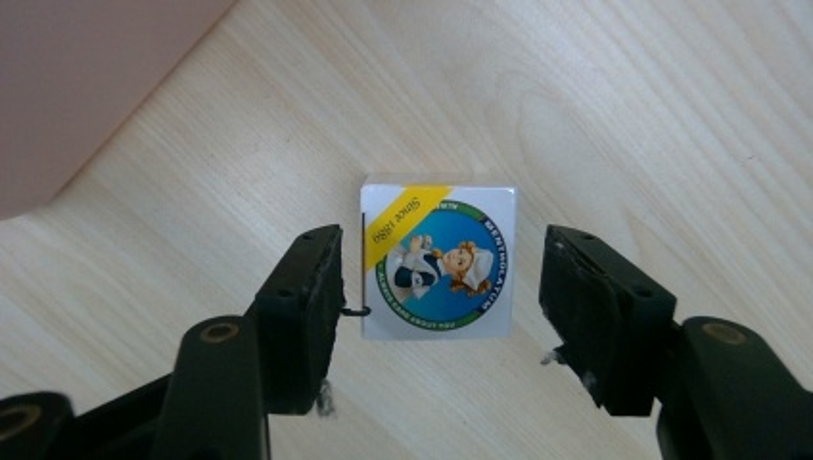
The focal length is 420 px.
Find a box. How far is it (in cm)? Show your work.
Location: (438, 225)
Edge pixels: (439, 183), (439, 338)
Size in pixels = 338 - 183 = 155 px
Physical size ≈ 4.5 cm
Distance = focal length * physical size / size in pixels = 420 * 4.5 / 155 = 12.2 cm
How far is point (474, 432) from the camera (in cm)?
20.0
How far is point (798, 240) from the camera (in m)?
0.190
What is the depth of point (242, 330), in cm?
6.8
